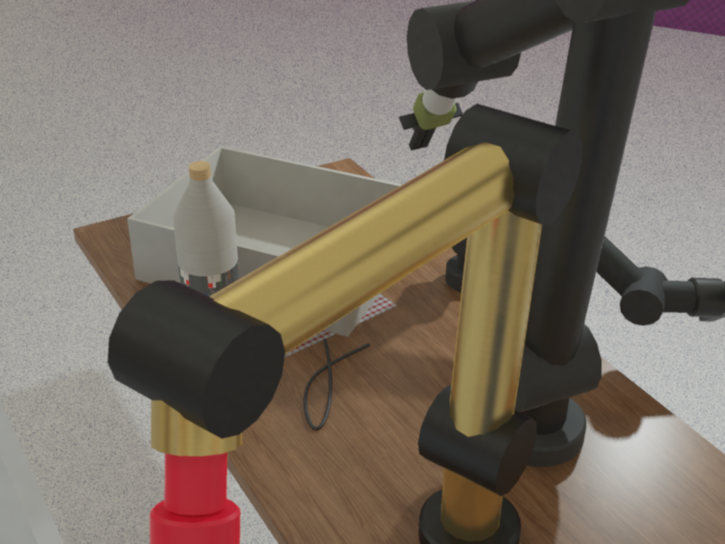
Which object lies further away from the lens, pixel (74,275) or pixel (105,23)?
Pixel (105,23).
What's the distance to pixel (578,352) from the camera position? Spell it out.
One hundred thirty-one centimetres.
Which has the larger depth value, pixel (69,162) or pixel (175,494)?
Pixel (69,162).
